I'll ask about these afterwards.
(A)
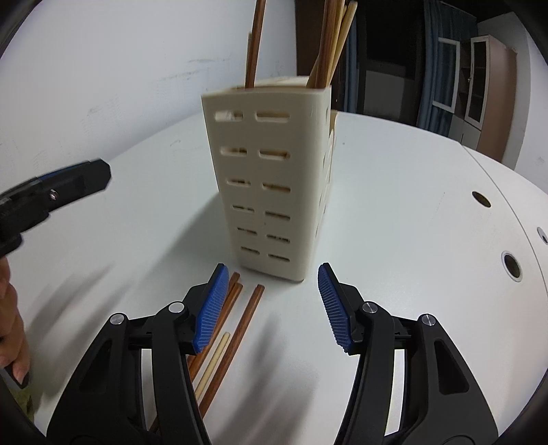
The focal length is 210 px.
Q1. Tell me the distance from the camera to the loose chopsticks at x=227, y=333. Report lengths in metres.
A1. roughly 0.155 m

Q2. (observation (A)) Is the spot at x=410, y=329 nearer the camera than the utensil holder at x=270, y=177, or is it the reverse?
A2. the spot at x=410, y=329

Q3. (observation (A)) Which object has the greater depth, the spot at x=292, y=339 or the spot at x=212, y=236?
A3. the spot at x=212, y=236

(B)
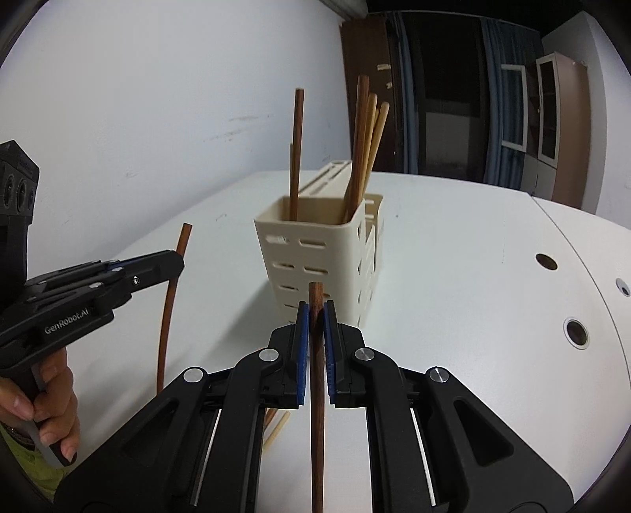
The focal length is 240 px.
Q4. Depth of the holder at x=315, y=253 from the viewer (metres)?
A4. roughly 0.166 m

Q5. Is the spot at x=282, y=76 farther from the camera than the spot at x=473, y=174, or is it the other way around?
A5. the spot at x=473, y=174

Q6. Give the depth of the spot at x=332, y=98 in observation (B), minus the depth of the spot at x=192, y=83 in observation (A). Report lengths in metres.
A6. 0.921 m

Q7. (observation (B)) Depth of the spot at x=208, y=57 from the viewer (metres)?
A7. roughly 0.709 m

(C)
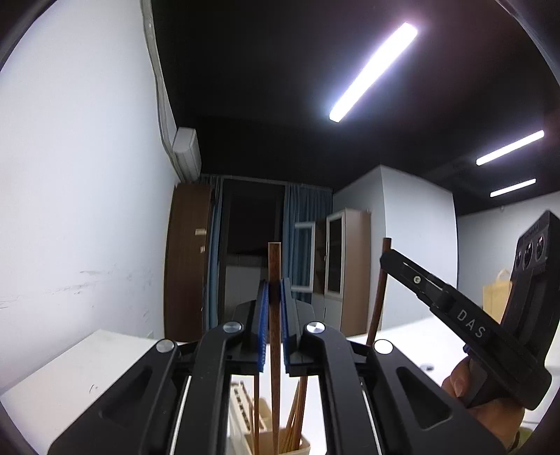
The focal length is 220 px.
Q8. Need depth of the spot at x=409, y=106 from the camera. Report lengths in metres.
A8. roughly 1.666 m

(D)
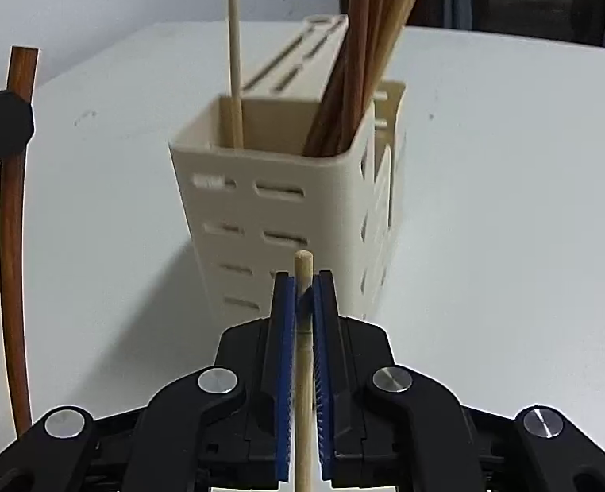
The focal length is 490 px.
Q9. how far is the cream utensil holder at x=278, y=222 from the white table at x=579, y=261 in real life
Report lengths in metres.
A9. roughly 0.279 m

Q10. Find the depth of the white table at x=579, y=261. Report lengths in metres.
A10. roughly 0.346 m

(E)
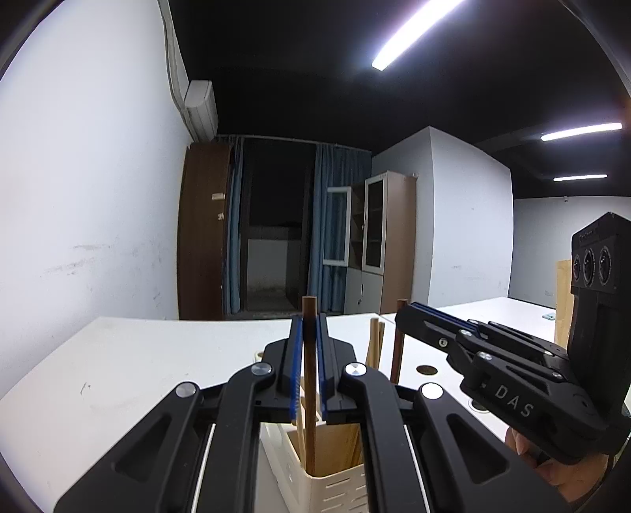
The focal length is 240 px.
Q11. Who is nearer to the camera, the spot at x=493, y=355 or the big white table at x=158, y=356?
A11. the spot at x=493, y=355

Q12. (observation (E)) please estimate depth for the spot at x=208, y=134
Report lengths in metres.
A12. roughly 2.209 m

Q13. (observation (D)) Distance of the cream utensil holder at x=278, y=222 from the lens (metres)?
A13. roughly 0.190 m

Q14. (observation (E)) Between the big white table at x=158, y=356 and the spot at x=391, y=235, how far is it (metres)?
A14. roughly 2.288 m

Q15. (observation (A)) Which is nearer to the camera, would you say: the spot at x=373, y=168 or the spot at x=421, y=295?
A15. the spot at x=421, y=295

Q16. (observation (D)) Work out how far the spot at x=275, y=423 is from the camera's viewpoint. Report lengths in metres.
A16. roughly 0.072 m

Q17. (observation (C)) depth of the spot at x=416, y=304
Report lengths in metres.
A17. roughly 2.261 m

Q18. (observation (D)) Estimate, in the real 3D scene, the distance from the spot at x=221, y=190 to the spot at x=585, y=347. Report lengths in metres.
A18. roughly 0.258 m

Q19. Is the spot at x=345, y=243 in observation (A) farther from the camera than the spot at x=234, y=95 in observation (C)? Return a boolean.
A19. false

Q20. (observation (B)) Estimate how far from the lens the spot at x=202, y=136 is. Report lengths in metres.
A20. roughly 0.826 m

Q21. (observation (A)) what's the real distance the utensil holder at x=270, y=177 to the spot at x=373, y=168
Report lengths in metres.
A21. roughly 0.322 m

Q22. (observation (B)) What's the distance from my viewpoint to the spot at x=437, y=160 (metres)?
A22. roughly 2.999 m

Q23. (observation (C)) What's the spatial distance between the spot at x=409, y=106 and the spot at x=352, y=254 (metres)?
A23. roughly 1.857 m

